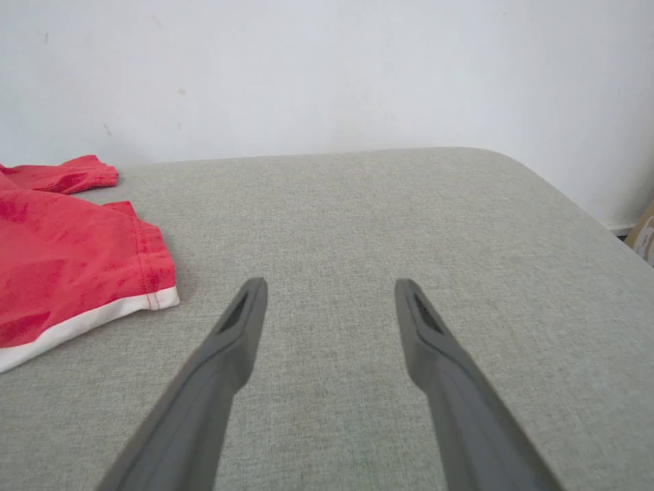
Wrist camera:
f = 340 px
1. Distance of the point at <213, 449> from the lens (cm)?
7 centimetres
2. Estimate depth: the point at <377, 310>. Give it in cm.
21 centimetres
3. Checking: how far is the point at <112, 181> from my camera right now (cm)?
33 centimetres
4. From the point at <112, 181>, how far is the point at <208, 70> (cm)?
23 centimetres
5. i need the depth for the point at <11, 298>
Give it in cm.
19 centimetres
6. How far is it from the point at <377, 230> over to the point at <372, 189> (cm)?
7 centimetres
